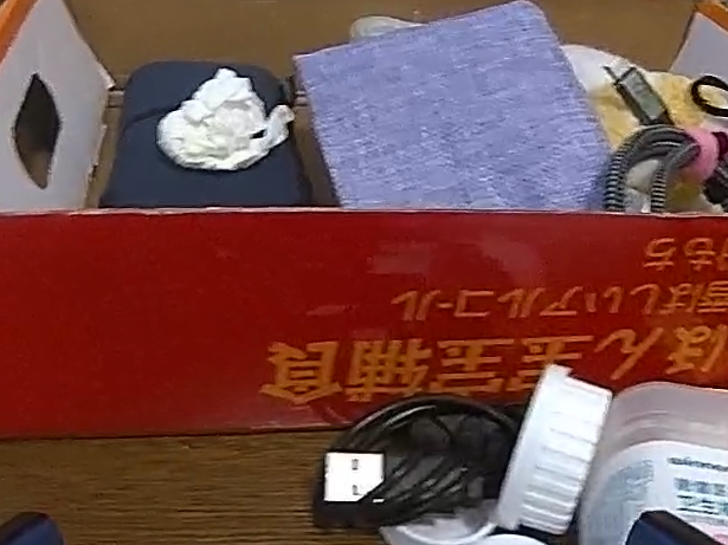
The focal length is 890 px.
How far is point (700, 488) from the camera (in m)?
0.170
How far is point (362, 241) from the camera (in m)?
0.199
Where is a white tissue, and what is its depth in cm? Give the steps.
Position in the image: (224, 127)
Edge pixels: (195, 93), (253, 163)
Span in pixels = √((253 − 195)² + (163 − 93)²) = 91 px
Real span ≈ 3.1 cm
Depth = focal length × real span ÷ span in pixels = 890 × 3.1 ÷ 91 = 30.3 cm
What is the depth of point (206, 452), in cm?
22.9
